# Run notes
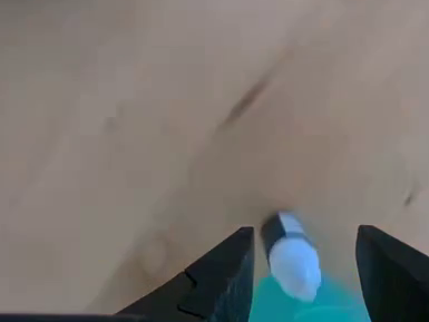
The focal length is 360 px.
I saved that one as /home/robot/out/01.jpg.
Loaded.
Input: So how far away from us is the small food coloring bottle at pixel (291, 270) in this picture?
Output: Maybe 12.4 cm.
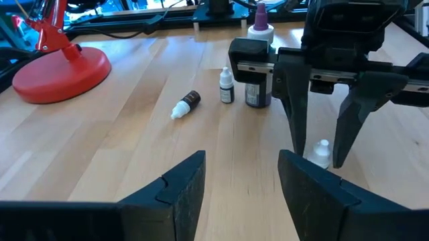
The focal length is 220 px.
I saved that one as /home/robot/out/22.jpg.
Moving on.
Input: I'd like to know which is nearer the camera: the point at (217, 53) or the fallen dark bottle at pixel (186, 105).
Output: It's the fallen dark bottle at pixel (186, 105).
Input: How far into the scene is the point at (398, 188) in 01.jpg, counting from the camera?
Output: Its depth is about 15.2 cm.
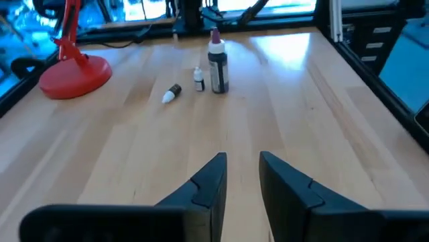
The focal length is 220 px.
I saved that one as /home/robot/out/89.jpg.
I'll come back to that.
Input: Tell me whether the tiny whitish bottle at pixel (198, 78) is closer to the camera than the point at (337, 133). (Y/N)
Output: N.
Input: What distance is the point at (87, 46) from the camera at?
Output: The point at (87, 46) sits about 64.0 cm away.
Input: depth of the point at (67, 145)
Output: It's about 35.2 cm away.
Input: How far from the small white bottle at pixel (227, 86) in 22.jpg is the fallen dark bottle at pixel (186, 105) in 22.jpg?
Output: roughly 5.8 cm
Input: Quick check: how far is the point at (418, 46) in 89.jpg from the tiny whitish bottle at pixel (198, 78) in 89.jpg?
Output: roughly 267.4 cm
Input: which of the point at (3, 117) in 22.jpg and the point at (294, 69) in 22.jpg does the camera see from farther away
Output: The point at (3, 117) in 22.jpg.
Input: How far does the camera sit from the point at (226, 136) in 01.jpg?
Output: Somewhere near 14.4 cm.
